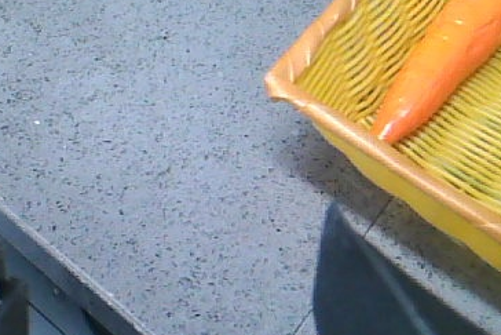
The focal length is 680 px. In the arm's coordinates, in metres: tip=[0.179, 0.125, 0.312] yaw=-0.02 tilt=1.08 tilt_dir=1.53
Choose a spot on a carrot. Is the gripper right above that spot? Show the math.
Carrot: at (446, 58)
Going straight down, the gripper lands: below the image
Gap right in the image ≈ 0.162 m
Gap up in the image ≈ 0.208 m
Image right, in the arm's axes = (cos(yaw), sin(yaw)) = (cos(-0.02), sin(-0.02)) = (1.000, -0.020)
Image up, in the arm's axes = (-sin(yaw), cos(yaw)) = (0.020, 1.000)
Move = gap right · image right + gap up · image up = 0.162 · (1.000, -0.020) + 0.208 · (0.020, 1.000) = (0.166, 0.205) m
New position = tip + move = (0.179, 0.125) + (0.166, 0.205) = (0.345, 0.330) m
Distance to move = √(0.166² + 0.205²) = 0.264 m
Lined up (within 0.02 m)? 0.264 ≥ 0.02, so no
